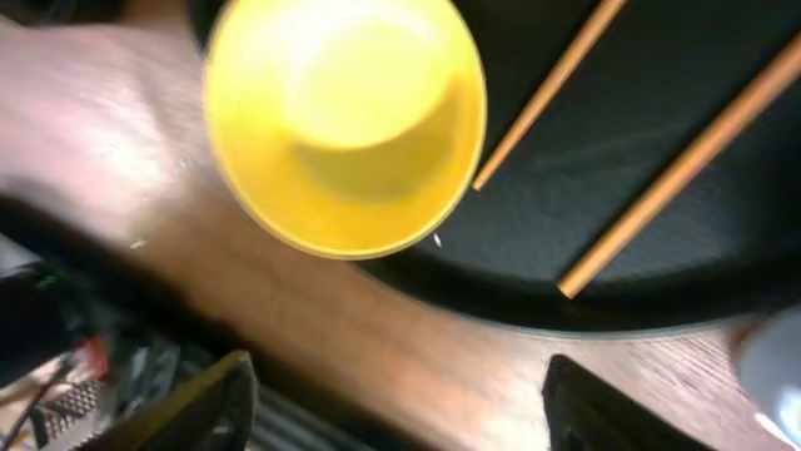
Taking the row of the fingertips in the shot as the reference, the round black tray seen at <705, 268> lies above it.
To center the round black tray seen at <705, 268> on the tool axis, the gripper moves 14.5 centimeters to the right and 2.7 centimeters down.
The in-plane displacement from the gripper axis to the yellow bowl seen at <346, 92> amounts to 2.6 centimeters to the left and 4.7 centimeters up.
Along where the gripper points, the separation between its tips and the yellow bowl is 14.0 centimeters.
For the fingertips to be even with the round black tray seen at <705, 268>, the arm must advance 9.4 centimeters.
